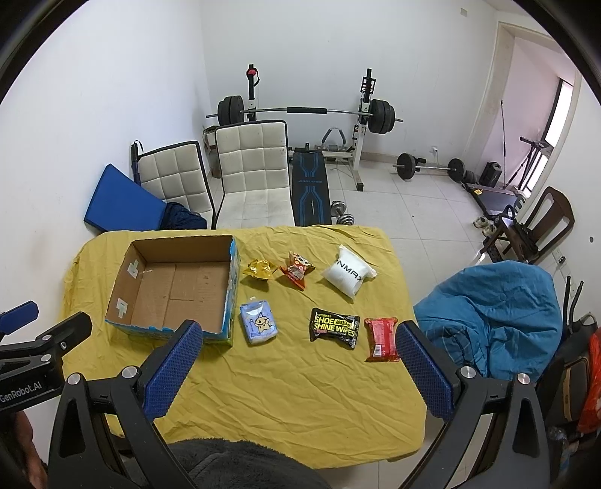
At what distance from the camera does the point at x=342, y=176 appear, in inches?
86.2in

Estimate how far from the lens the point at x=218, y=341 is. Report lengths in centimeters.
46.8cm

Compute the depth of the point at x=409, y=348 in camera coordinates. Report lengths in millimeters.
96mm

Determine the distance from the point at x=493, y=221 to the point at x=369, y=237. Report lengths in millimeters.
2147mm

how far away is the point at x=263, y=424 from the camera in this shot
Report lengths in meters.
0.395m

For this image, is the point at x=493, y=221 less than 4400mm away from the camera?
Yes

